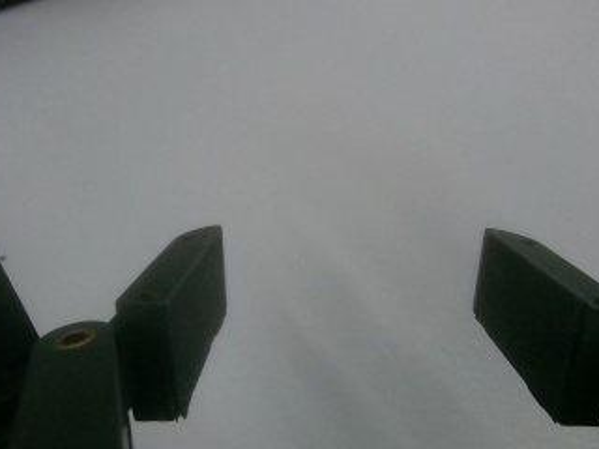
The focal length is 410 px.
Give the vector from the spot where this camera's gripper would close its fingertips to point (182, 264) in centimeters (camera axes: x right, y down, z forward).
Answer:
(-3.6, 0.1, -3.1)

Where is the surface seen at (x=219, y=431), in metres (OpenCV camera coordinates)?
(-0.031, 0.082, 0.161)

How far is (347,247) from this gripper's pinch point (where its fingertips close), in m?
0.091

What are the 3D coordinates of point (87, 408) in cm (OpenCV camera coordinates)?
(-2.7, 2.4, 5.3)

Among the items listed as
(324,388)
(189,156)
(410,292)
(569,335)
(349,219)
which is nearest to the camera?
(569,335)

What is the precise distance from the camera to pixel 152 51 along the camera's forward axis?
0.279 meters

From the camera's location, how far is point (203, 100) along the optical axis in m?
0.255

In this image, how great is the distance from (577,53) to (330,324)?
263mm

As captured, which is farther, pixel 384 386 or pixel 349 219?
pixel 349 219

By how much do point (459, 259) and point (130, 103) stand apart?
0.212m

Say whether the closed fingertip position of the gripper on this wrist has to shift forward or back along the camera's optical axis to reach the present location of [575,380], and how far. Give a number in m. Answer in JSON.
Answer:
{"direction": "back", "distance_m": 0.044}

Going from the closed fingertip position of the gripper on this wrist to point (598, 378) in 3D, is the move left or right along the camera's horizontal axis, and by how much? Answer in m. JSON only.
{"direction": "right", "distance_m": 0.038}

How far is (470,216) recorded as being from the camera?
211 millimetres

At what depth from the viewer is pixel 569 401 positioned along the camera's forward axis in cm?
6.9

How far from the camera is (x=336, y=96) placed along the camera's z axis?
0.840 feet

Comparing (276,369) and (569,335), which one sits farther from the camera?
(276,369)

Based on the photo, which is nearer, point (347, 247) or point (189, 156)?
point (347, 247)

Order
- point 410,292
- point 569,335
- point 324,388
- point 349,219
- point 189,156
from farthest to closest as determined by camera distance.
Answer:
point 189,156 > point 349,219 > point 410,292 > point 324,388 > point 569,335

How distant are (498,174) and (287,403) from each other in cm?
16.5

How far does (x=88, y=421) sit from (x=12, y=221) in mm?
203

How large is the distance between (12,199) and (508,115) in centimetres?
28.7

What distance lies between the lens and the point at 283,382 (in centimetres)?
17.0

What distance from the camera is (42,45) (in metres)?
0.282

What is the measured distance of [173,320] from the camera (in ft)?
0.229

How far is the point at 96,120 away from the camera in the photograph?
0.247 m

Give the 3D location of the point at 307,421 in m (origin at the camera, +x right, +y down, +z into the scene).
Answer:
(0.003, 0.079, 0.162)

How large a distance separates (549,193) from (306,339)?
154 mm
